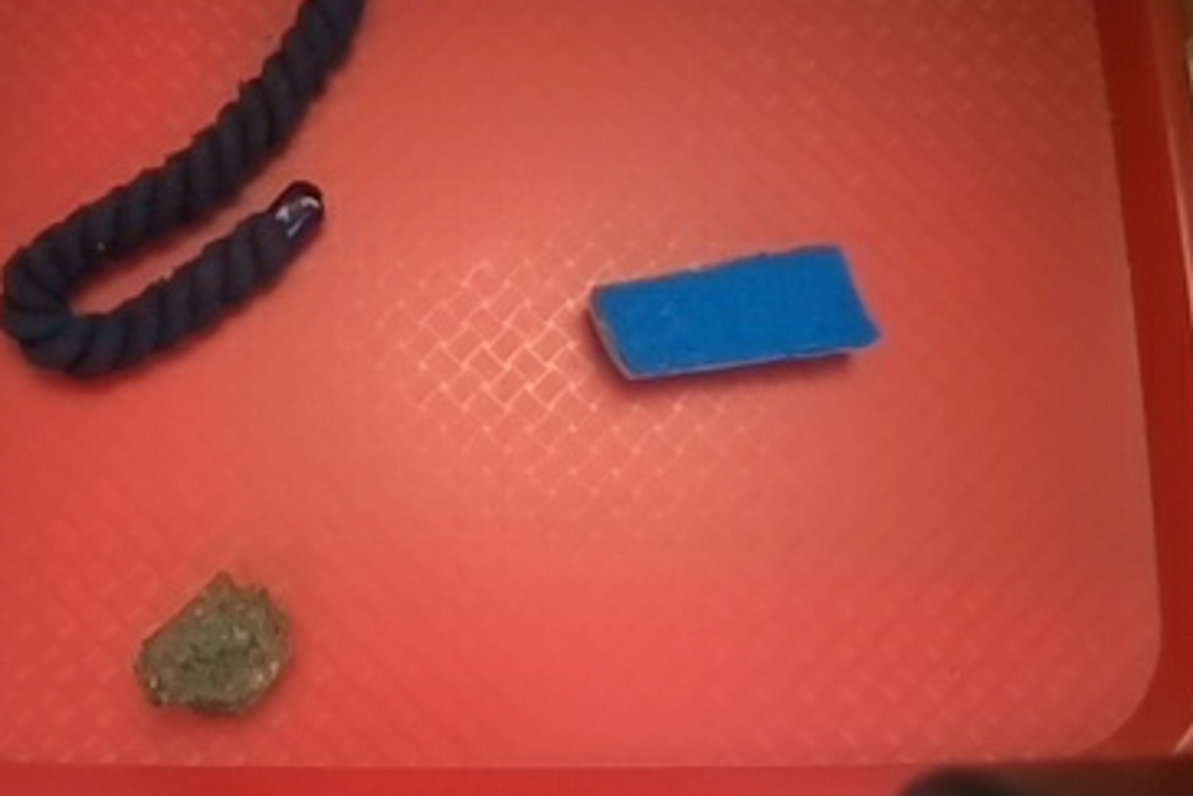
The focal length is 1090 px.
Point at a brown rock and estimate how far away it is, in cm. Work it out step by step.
Pixel: (217, 646)
Opposite edges: (163, 705), (275, 604)
Apparent span = √((275 − 163)² + (705 − 604)²) = 151 px
Actual span ≈ 3.7 cm
Distance from the camera = focal length × actual span / apparent span = 1090 × 3.7 / 151 = 26.7 cm
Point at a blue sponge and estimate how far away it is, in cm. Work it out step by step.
Pixel: (735, 316)
Opposite edges: (602, 338), (861, 295)
Apparent span = √((861 − 602)² + (338 − 295)²) = 263 px
Actual span ≈ 7.2 cm
Distance from the camera = focal length × actual span / apparent span = 1090 × 7.2 / 263 = 29.8 cm
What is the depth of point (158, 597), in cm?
29.1
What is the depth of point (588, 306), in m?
0.301
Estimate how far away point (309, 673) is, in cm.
28.9
